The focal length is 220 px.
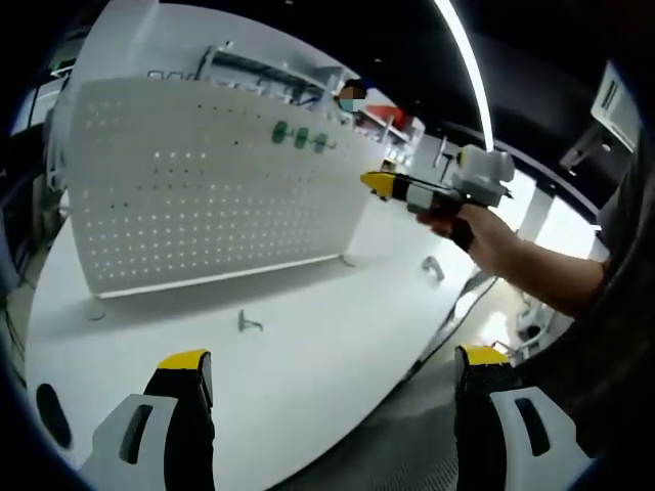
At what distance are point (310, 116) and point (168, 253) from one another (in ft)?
1.209

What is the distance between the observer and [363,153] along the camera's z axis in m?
0.520

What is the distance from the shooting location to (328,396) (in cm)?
28.4

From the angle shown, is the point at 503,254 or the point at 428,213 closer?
the point at 503,254

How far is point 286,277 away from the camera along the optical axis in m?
0.518

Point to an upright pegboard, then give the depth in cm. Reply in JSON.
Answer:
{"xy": [205, 184], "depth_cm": 30.5}

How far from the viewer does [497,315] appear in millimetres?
2446

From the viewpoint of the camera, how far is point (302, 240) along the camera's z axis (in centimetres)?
54.9

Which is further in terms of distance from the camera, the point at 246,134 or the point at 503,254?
the point at 246,134

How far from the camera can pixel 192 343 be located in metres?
0.275

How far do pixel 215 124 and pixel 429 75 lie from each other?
368.6 centimetres

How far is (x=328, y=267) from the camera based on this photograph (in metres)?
0.627

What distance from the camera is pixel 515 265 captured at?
18.8cm

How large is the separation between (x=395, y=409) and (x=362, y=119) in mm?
3904

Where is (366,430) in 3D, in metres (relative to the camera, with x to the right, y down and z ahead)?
(0.057, 0.282, 0.252)

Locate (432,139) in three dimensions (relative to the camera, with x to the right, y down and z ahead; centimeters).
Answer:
(258.0, -280.8, 457.3)

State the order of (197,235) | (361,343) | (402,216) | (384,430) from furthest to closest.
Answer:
(402,216) > (361,343) > (197,235) > (384,430)

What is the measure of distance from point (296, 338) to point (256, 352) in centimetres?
8.2

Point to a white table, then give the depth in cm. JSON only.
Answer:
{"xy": [307, 348], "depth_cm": 35.9}
